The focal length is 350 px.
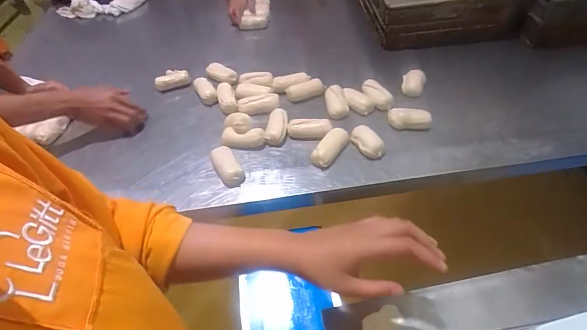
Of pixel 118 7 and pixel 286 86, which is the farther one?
pixel 118 7

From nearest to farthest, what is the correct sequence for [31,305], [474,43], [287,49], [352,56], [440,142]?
1. [31,305]
2. [440,142]
3. [474,43]
4. [352,56]
5. [287,49]

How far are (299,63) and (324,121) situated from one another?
0.675 meters

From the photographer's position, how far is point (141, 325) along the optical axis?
219 millimetres

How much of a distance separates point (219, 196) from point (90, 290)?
18.66 inches

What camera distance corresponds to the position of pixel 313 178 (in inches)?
27.04

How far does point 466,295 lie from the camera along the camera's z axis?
41.8cm

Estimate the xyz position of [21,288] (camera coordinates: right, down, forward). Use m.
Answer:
(-0.134, 0.061, 0.175)

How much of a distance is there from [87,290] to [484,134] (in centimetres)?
70.4

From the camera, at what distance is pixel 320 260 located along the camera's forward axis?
0.368 meters

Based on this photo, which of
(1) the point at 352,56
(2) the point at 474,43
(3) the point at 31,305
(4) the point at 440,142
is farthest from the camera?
(1) the point at 352,56

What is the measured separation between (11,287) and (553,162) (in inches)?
31.80

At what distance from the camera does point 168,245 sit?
0.377m

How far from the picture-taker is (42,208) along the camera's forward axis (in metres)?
0.216

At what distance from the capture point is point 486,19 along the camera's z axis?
2.776 feet

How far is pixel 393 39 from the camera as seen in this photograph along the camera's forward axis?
3.003ft

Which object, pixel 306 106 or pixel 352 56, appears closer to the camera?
pixel 306 106

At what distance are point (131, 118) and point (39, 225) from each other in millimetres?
657

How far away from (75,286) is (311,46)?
1191 millimetres

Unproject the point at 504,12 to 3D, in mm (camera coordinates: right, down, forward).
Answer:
(502, -363, 836)

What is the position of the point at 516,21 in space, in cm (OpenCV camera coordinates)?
(52.1, -33.6, 81.9)

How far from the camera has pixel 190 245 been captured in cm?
38.2

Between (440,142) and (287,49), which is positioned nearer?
(440,142)
